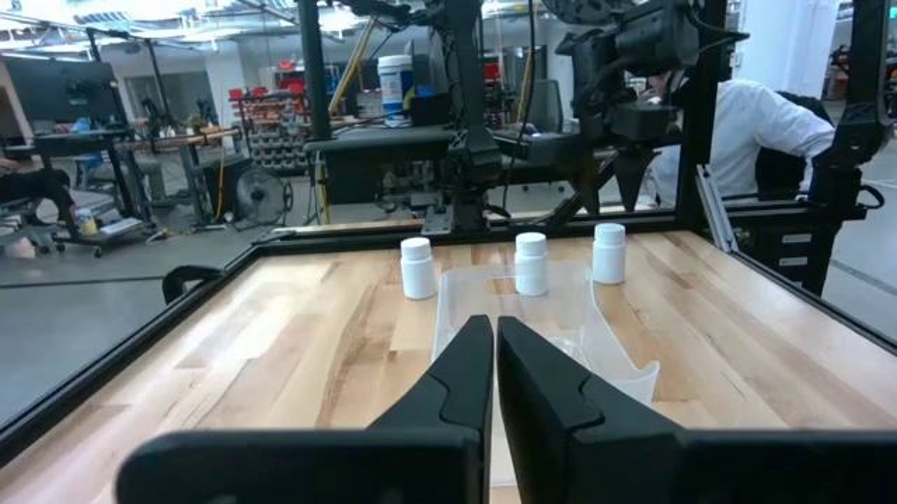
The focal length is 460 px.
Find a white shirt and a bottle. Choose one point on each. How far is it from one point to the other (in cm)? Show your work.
White shirt: at (758, 121), depth ≈ 92.0 cm
Bottle: at (418, 268), depth ≈ 56.6 cm
Difference across the image ≈ 73.1 cm
Depth difference = 92.0 - 56.6 = 35.4 cm
Straight-line distance = sqrt(difference across the image^2 + depth difference^2) = sqrt(73.1^2 + 35.4^2) = 81.2 cm
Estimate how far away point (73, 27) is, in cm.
338.3
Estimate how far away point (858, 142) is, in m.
0.72
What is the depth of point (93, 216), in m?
3.36
